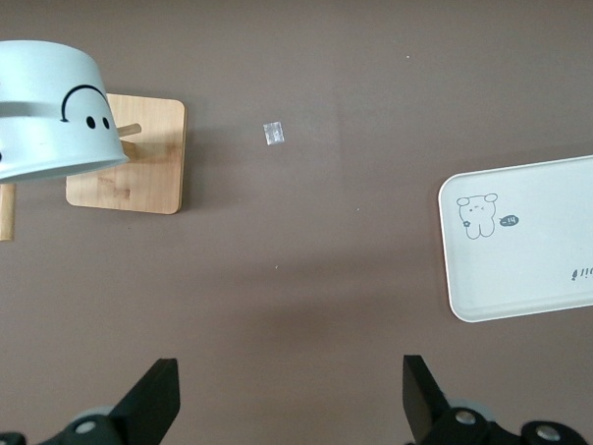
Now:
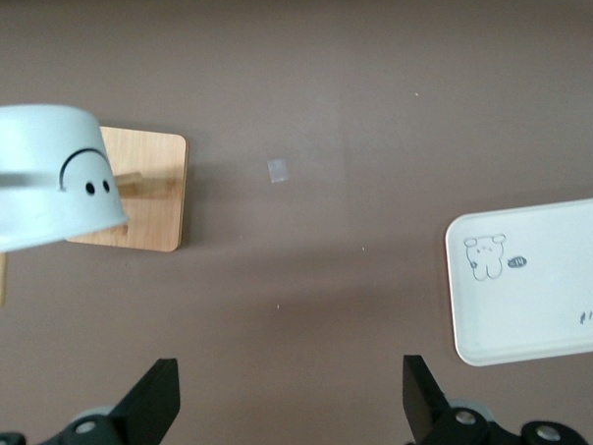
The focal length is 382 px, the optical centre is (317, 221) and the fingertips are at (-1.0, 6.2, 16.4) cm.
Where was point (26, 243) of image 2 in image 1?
[31, 169]
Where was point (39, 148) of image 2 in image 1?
[41, 80]
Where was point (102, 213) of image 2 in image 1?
[103, 147]
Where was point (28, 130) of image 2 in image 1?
[30, 62]
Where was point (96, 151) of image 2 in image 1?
[96, 89]
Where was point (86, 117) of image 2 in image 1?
[86, 57]
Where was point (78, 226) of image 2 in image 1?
[80, 155]
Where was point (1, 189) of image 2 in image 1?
[4, 117]
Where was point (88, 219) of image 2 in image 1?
[90, 150]
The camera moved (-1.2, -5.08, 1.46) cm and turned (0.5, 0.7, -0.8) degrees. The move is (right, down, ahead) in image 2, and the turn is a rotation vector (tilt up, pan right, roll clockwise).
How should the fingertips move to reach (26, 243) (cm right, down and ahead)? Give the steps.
Same point in image 1: (31, 169)
Lens distortion: small
With the camera's turn undone = (31, 169) rotated by (-0.5, -0.7, 0.8) degrees = (25, 168)
Parallax in y = 168 - 243 = -75 px
Pixels from centre = 168 - 221 = -53 px
Depth = (focal length * move down - pixels from centre * move ahead) / parallax = (382 * (-5.08) - (-53) * 1.46) / (-75) = (-1940.56 - (-77.38)) / (-75) = -1863.18 / (-75) = 24.8 cm
Right of the camera: about -19.1 cm
Down from the camera: about 1.4 cm
Offset = (right, down, depth) - fingertips = (-19.1, 1.4, 24.8) - (-1.0, 6.2, 16.4) = (-18.1, -4.8, 8.4) cm
Is that point where the fingertips would close? no
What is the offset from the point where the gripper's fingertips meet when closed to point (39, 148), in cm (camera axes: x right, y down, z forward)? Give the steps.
Same point in image 1: (41, 80)
Lens distortion: small
With the camera's turn undone = (41, 80) rotated by (-0.5, -0.7, 0.8) degrees = (37, 79)
Parallax in y = 79 - 148 = -69 px
Pixels from centre = 79 - 221 = -142 px
Depth = (focal length * move down - pixels from centre * move ahead) / parallax = (382 * (-5.08) - (-142) * 1.46) / (-69) = (-1940.56 - (-207.32)) / (-69) = -1733.24 / (-69) = 25.1 cm
Right of the camera: about -18.5 cm
Down from the camera: about -4.8 cm
Offset = (right, down, depth) - fingertips = (-18.5, -4.8, 25.1) - (-1.0, 6.2, 16.4) = (-17.5, -11.0, 8.7) cm
Is that point where the fingertips would close? no
